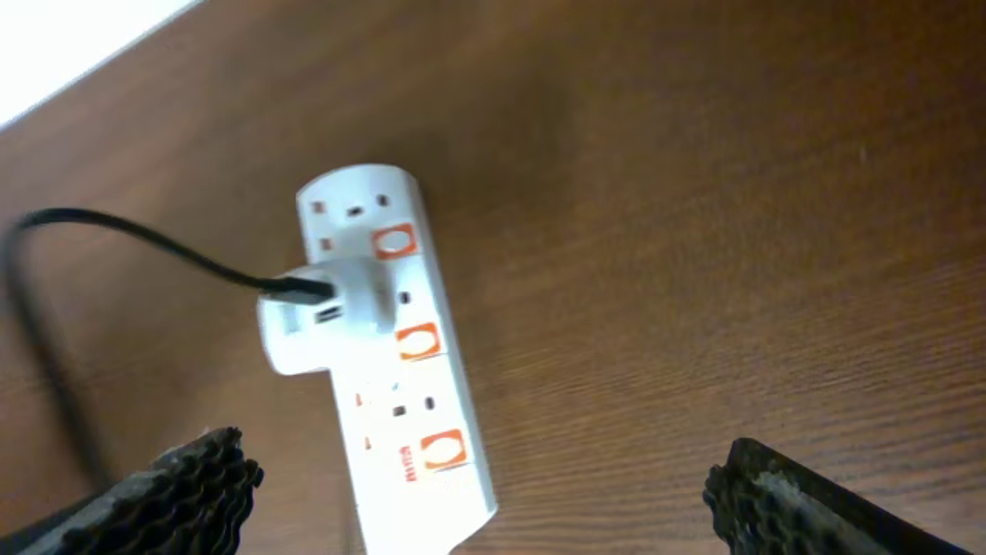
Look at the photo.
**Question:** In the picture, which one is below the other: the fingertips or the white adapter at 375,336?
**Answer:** The fingertips

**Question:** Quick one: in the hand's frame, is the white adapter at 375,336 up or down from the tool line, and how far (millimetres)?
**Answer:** 51 millimeters down

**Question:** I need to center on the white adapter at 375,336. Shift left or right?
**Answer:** Left

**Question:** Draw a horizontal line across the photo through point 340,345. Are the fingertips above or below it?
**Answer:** Below

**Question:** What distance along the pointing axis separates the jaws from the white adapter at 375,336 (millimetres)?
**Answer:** 127 millimeters

